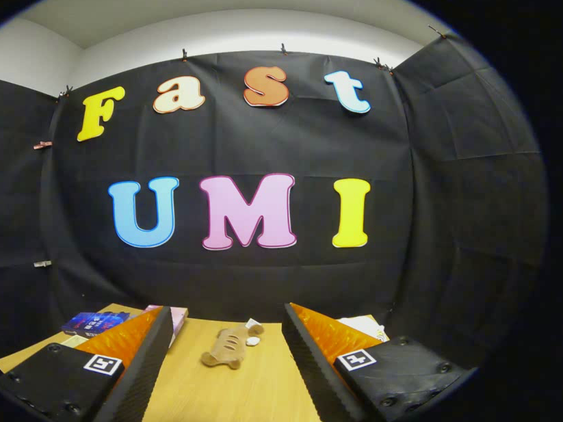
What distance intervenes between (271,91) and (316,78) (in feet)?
0.845

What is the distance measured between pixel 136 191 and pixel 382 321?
54.46 inches

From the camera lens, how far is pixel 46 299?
582 millimetres

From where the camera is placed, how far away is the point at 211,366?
475 millimetres

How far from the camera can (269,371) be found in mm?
470

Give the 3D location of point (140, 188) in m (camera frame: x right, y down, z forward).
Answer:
(-0.590, -0.117, 0.814)

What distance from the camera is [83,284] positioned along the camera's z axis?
30.78 inches

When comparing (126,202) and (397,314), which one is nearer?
(126,202)

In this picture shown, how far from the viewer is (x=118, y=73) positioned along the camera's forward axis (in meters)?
0.815

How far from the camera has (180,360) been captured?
1.582 feet

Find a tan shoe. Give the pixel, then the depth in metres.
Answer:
[228, 349], 0.503 metres

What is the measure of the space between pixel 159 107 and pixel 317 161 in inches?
30.50

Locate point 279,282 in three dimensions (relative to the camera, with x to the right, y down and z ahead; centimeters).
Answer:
(0.2, 32.9, 86.6)

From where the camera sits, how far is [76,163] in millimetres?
777

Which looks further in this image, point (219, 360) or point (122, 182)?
point (122, 182)

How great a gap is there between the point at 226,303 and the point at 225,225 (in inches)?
14.98

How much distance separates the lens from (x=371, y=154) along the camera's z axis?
93.1 cm
